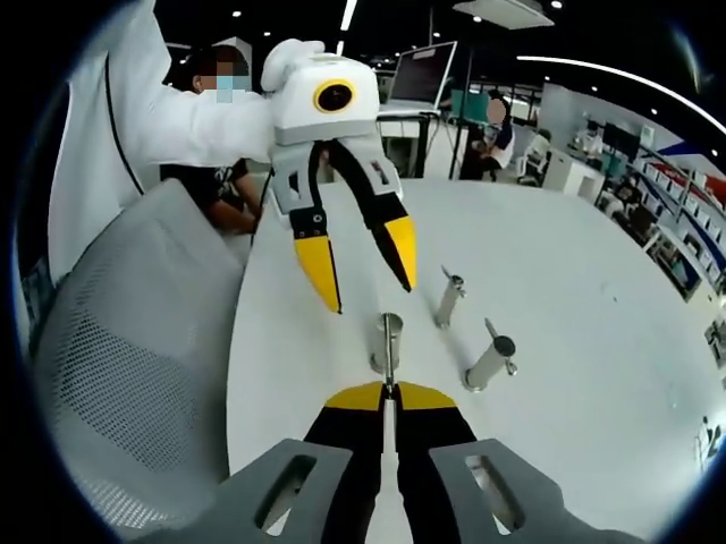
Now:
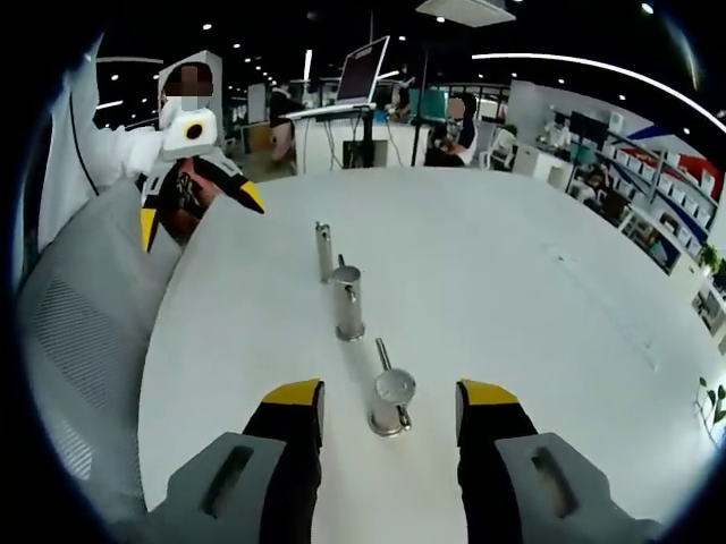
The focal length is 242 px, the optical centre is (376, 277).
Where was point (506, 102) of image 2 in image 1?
[538, 104]
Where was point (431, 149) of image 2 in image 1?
[469, 150]
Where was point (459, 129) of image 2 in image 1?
[497, 132]
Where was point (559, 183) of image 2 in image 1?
[590, 193]
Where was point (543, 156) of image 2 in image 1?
[576, 165]
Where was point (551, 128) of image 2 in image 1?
[584, 136]
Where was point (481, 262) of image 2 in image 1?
[562, 308]
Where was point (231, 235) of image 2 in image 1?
hidden
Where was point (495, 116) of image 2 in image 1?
[526, 118]
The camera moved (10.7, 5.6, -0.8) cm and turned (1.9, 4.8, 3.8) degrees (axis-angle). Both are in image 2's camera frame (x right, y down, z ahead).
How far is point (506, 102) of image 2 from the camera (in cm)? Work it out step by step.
In image 1: (538, 104)
Lens distortion: too large to triangulate
Depth by eye ≈ 358.0 cm
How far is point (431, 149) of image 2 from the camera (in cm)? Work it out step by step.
In image 1: (469, 150)
Lens distortion: too large to triangulate
Depth by eye ≈ 211.1 cm
